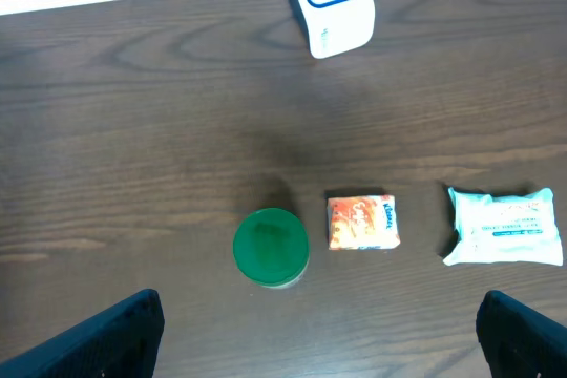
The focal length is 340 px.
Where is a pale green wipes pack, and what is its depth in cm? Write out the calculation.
Pixel: (505, 225)
Opposite edges: (455, 226), (555, 226)
Span in the image = 555 − 455 = 100 px
True span ≈ 11.0 cm
Distance from the camera = focal length × true span ÷ span in the image = 340 × 11.0 ÷ 100 = 37.4 cm
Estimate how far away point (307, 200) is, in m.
0.389
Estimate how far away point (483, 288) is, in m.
0.365
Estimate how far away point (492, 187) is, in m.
0.400
